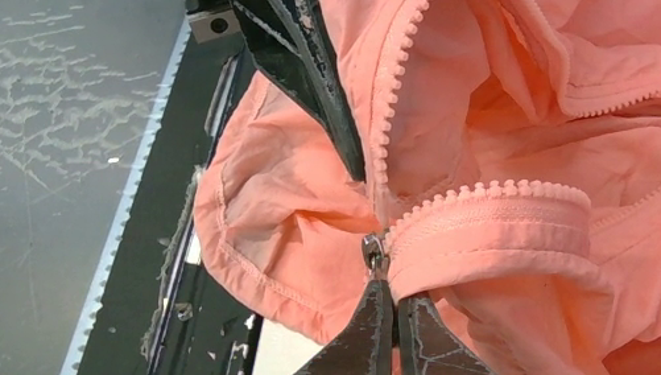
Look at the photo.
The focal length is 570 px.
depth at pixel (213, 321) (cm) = 34.8
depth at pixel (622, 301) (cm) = 20.9
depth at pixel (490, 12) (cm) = 18.2
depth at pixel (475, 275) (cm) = 12.2
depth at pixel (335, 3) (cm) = 15.6
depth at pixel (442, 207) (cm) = 13.1
